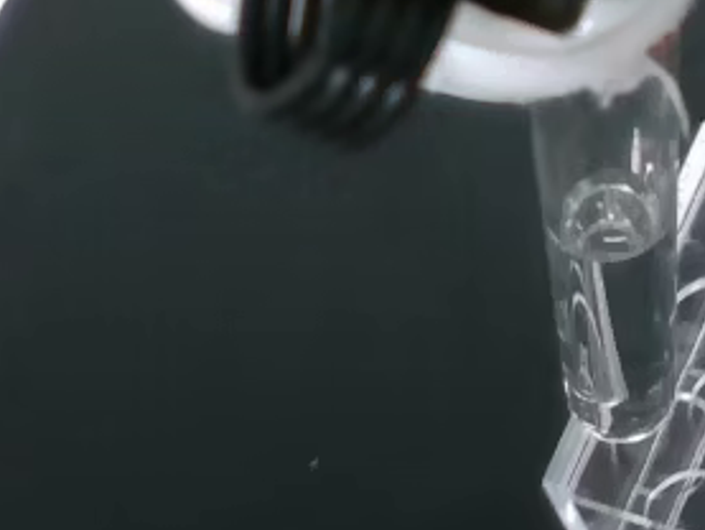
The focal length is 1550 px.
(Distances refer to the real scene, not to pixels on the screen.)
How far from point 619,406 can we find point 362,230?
0.439 ft

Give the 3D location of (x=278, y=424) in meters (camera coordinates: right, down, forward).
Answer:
(-0.018, 0.039, 0.382)

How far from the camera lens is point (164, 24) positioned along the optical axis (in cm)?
46.4

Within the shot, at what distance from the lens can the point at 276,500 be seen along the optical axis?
14.62 inches

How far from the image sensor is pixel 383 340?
1.263 feet

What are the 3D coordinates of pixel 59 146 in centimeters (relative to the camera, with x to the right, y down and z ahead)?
(-8.5, -3.4, 45.4)

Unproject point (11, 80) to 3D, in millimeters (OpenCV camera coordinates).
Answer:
(-103, -56, 474)

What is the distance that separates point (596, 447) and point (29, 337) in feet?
0.632

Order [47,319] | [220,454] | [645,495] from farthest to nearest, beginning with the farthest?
[47,319], [220,454], [645,495]

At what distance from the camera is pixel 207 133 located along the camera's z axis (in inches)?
17.23

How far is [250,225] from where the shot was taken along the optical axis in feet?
1.365

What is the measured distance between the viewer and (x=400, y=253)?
0.396 metres

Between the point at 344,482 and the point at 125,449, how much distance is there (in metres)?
0.061

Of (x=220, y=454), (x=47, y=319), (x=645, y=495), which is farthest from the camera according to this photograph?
(x=47, y=319)

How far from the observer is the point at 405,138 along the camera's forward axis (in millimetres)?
414

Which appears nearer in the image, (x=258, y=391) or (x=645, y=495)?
(x=645, y=495)

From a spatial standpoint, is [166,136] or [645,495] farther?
[166,136]

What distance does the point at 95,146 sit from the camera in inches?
17.69

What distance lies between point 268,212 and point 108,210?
1.94 inches

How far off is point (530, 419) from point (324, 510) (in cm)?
5.3

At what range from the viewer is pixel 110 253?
42.7cm

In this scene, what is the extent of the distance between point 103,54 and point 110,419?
0.405 feet
